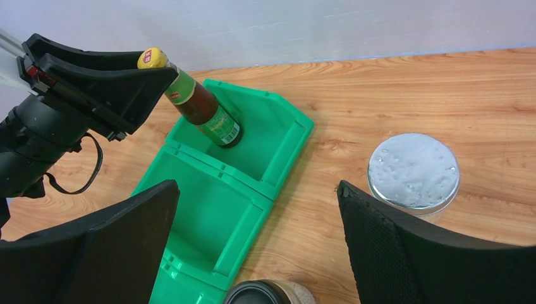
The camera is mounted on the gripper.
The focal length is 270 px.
- In 3D, how far are the fingertips from the yellow cap? Roughly is fine.
- Distance from the claw tips to the yellow cap is estimated at 222 millimetres.
- Looking at the image, how far left or right of the fingertips is the yellow-capped sauce bottle? Roughly is fine.
- Measured sideways from the fingers, the position of the yellow-capped sauce bottle is 85 millimetres to the left.
- In order to align with the silver-lidded jar, should the arm translate left or right?
- The side of the gripper that the silver-lidded jar is on is the right.
- Estimate how far from the lens the yellow-capped sauce bottle is. Roughly is fine.
- Looking through the camera, the yellow-capped sauce bottle is about 353 millimetres away.
